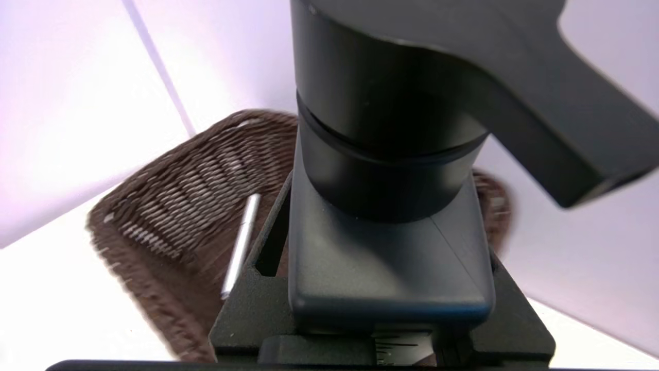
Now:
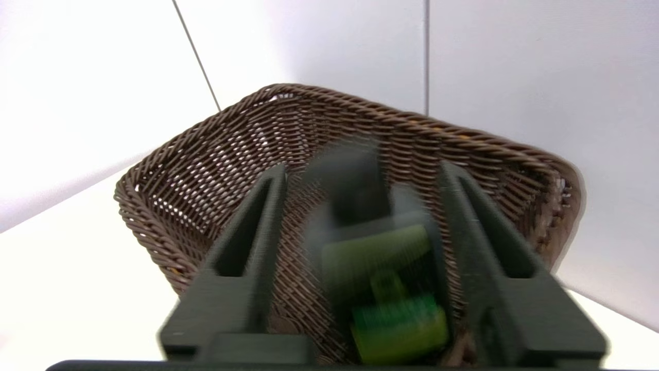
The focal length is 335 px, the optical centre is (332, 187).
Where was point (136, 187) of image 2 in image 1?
[109, 216]
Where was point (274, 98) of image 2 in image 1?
[243, 123]
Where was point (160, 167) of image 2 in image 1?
[134, 194]
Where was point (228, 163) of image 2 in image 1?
[201, 187]
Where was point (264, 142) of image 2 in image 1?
[236, 165]
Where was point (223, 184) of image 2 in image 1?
[195, 208]
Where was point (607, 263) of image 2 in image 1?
[546, 268]
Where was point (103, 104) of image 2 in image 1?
[72, 131]
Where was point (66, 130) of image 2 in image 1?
[33, 158]
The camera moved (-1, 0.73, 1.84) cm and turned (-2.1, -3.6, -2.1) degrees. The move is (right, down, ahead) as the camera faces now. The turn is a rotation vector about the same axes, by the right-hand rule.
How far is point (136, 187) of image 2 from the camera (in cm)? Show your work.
In image 1: (109, 216)
Lens distortion: small
With the camera's turn undone = (109, 216) rotated by (2.1, 3.6, 2.1) degrees = (138, 195)
Parallax in y = 195 - 187 = 8 px, too small to triangulate
Estimated depth ~ 26.9 cm
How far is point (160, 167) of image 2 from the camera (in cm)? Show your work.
In image 1: (134, 194)
Lens distortion: small
With the camera's turn undone = (134, 194) rotated by (2.1, 3.6, 2.1) degrees = (161, 175)
Parallax in y = 175 - 167 = 8 px, too small to triangulate
Estimated depth ~ 29.6 cm
